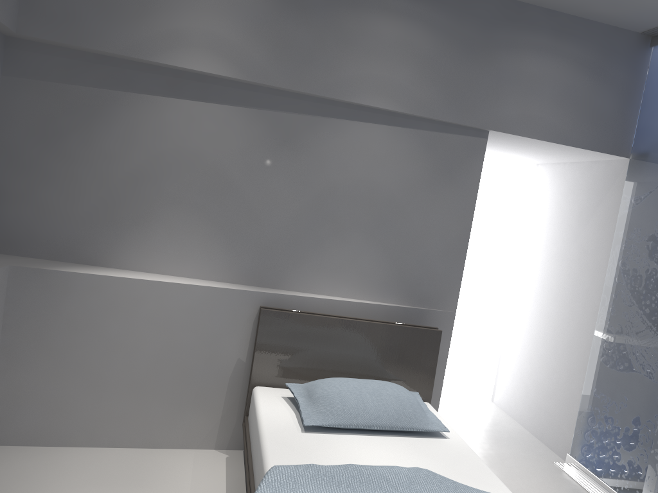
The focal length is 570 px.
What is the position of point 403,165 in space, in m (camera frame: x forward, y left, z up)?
(3.29, -0.43, 0.47)

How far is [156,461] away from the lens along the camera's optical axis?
9.49 ft

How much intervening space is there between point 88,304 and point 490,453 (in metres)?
2.62

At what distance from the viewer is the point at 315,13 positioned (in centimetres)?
304

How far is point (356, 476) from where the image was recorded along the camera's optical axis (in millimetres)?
2026

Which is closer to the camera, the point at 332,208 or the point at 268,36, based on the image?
the point at 268,36

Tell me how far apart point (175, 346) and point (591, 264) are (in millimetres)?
2695

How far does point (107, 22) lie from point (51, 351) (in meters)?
1.65

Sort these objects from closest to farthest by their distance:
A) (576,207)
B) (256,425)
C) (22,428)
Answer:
(256,425)
(22,428)
(576,207)

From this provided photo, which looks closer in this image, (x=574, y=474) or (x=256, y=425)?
(x=256, y=425)

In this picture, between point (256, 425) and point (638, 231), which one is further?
point (638, 231)

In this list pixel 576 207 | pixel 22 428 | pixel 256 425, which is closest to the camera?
pixel 256 425

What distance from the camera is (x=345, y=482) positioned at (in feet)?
6.53

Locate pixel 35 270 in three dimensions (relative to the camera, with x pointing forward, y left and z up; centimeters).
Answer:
(275, 141, -12)

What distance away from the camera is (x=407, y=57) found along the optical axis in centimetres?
318

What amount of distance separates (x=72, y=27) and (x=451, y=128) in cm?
208

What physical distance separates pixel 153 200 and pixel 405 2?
175 cm

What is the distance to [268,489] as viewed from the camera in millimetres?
1885

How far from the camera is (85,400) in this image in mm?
2890

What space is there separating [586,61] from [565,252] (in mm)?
1335

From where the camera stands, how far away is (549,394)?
4.02 metres

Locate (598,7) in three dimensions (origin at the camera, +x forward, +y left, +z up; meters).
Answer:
(3.19, -1.51, 1.34)

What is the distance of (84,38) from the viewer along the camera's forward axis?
9.26 feet
